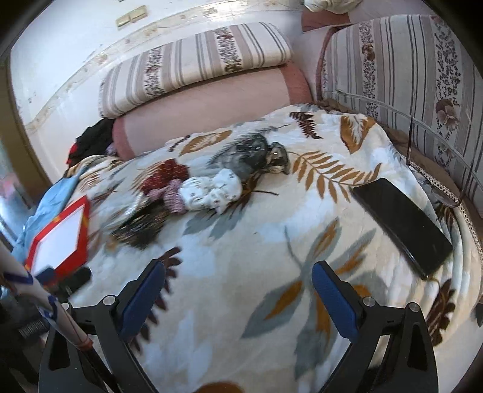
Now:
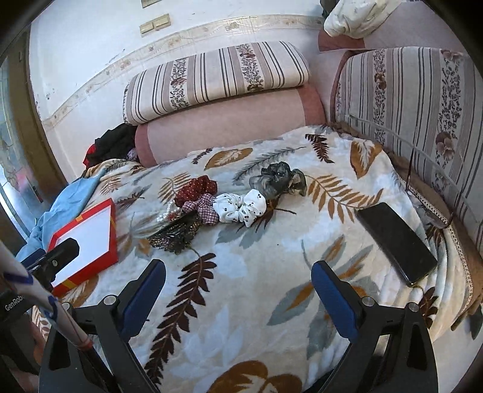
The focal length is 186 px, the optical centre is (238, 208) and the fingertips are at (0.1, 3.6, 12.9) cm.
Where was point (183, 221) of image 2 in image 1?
[148, 211]
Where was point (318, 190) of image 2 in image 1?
[304, 168]
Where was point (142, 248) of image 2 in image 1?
[110, 245]
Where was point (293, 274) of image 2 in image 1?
[274, 271]
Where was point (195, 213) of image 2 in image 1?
[161, 202]
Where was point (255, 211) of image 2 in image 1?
[228, 194]
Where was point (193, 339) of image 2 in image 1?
[155, 352]
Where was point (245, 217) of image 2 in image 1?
[216, 202]
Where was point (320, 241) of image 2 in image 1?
[309, 226]
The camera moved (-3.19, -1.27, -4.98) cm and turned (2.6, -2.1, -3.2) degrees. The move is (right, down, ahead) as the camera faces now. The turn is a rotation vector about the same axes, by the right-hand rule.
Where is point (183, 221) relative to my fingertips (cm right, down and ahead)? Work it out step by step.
Same point in image 1: (148, 211)
Lens distortion: too large to triangulate
Depth: about 30.5 cm
Right of the camera: about -9.3 cm
Down from the camera: about 2.1 cm
From the fingertips = (right, down, depth) - fingertips = (-9.3, 2.1, 30.5) - (0.1, 3.6, 12.9) = (-9.4, -1.5, 17.6) cm
Is that point where the fingertips would close? no
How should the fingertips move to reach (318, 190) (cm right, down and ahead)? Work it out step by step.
Same point in image 1: (304, 168)
Lens distortion: too large to triangulate
Depth: about 33.4 cm
Right of the camera: about 15.4 cm
Down from the camera: about -3.4 cm
From the fingertips = (right, down, depth) - fingertips = (15.4, -3.4, 33.4) - (0.1, 3.6, 12.9) = (15.3, -7.0, 20.5) cm
Is that point where the fingertips would close? no
